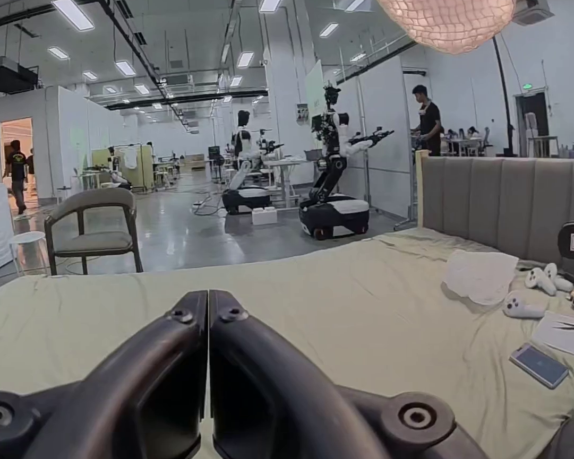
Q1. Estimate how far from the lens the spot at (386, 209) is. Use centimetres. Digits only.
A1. 365.0

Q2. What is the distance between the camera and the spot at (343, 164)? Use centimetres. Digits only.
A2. 309.9

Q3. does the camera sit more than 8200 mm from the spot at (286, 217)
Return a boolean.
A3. False

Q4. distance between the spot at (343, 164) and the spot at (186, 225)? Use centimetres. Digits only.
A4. 226.8

